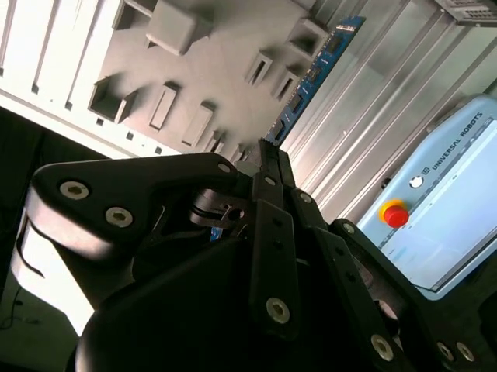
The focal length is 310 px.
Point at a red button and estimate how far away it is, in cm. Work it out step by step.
Location: (396, 216)
Edges: (386, 210), (406, 223)
Apparent span = sqrt((406 - 386)^2 + (223 - 210)^2) = 24 px
Physical span: about 3.2 cm
Distance from the camera = focal length * physical span / apparent span = 310 * 3.2 / 24 = 41.3 cm
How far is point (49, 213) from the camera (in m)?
0.069
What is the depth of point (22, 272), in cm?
8.8
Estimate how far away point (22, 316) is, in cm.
156.0
